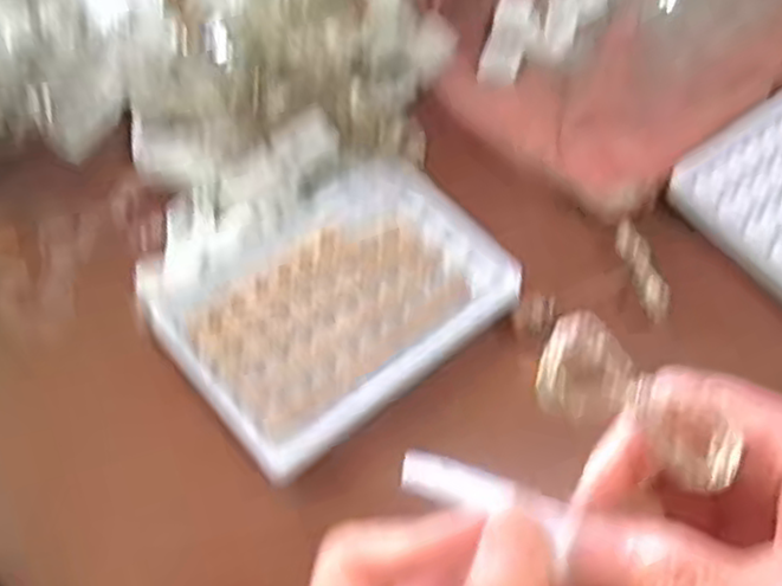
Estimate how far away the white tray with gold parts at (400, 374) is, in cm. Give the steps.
Opposite edges: (199, 394), (452, 200)
Actual size ≈ 13.7 cm
Size in pixels = √((452 − 199)² + (394 − 200)²) = 319 px
Focal length ≈ 880 px
Distance = focal length × actual size / size in pixels = 880 × 13.7 / 319 = 37.8 cm
